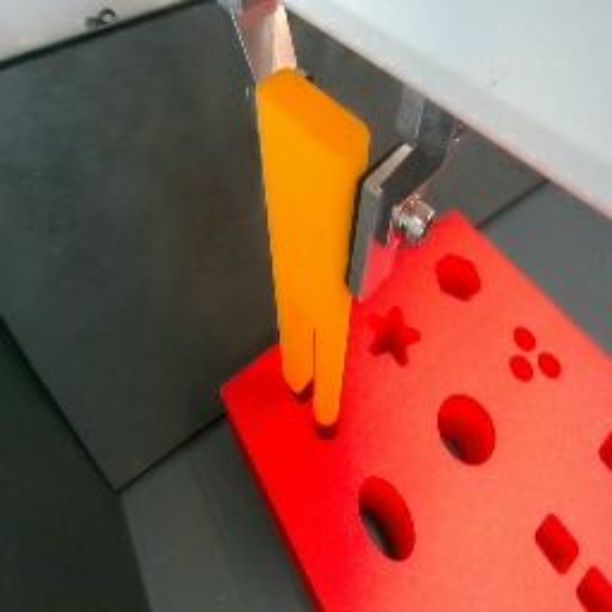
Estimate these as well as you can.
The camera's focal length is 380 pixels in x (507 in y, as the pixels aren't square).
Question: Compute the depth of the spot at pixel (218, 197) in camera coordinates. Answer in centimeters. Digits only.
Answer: 26.7

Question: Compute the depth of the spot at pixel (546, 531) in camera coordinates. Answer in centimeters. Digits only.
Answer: 21.7

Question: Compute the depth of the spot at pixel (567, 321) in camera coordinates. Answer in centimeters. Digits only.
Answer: 27.0

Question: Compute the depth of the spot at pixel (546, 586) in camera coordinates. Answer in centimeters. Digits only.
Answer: 19.3

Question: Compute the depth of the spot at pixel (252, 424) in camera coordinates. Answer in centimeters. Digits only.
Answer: 23.5

